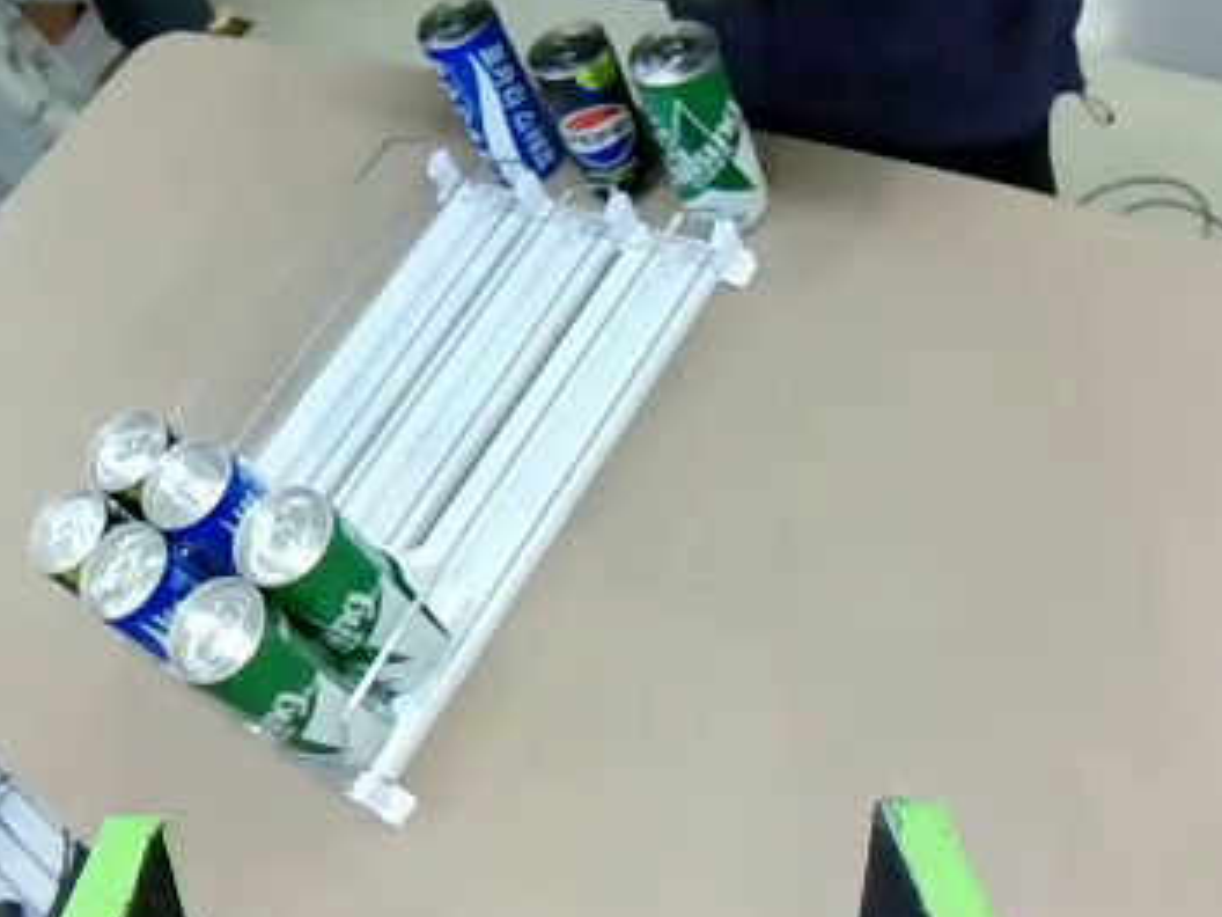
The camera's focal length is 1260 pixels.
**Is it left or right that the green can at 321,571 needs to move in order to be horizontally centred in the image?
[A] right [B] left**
[A] right

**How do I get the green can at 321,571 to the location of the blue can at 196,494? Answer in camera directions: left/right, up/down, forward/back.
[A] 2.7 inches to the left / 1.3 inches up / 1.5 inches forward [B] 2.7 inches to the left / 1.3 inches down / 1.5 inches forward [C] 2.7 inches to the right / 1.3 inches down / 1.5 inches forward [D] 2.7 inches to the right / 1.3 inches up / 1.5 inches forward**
[A] 2.7 inches to the left / 1.3 inches up / 1.5 inches forward

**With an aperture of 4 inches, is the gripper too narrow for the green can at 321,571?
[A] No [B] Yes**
[A] No

